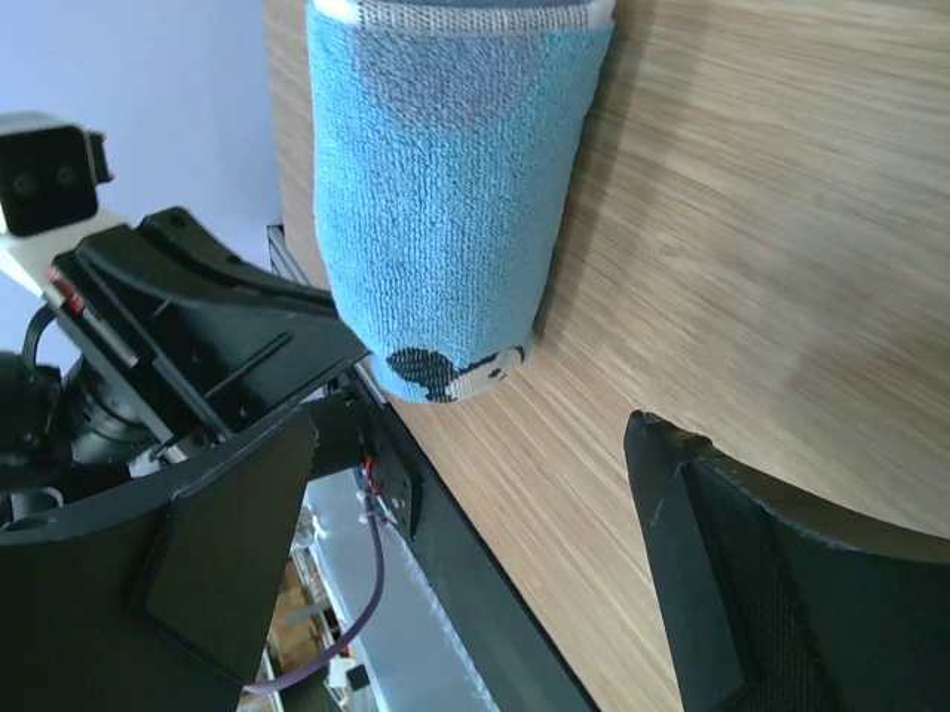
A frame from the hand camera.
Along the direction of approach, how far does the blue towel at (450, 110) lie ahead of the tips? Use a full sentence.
Looking down the gripper's axis, the fingertips are behind the blue towel at (450, 110) by 6.7 centimetres.
